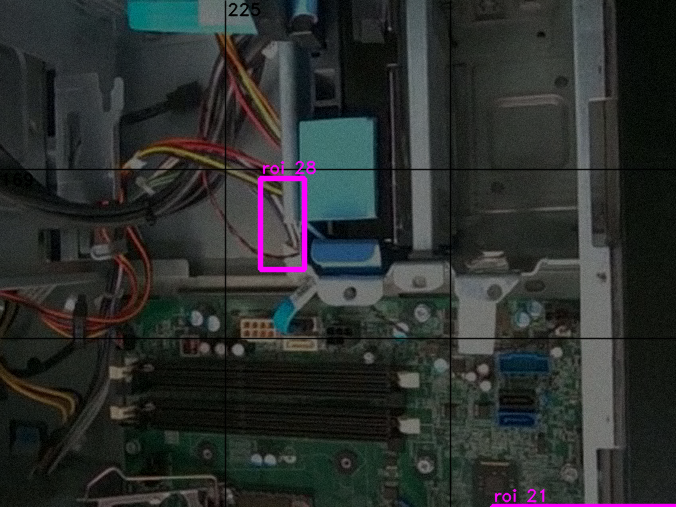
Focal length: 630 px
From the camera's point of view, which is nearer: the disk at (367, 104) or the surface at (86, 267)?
disk at (367, 104)
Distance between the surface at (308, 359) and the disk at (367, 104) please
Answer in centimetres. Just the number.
17.3
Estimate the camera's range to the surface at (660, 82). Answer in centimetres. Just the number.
12.4
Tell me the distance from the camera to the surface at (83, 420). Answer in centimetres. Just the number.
33.5
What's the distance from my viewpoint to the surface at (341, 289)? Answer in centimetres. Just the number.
15.9
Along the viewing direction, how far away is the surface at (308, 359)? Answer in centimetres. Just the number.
30.8
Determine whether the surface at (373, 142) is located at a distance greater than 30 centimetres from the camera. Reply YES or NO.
NO
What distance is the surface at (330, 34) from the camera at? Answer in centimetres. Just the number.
16.5
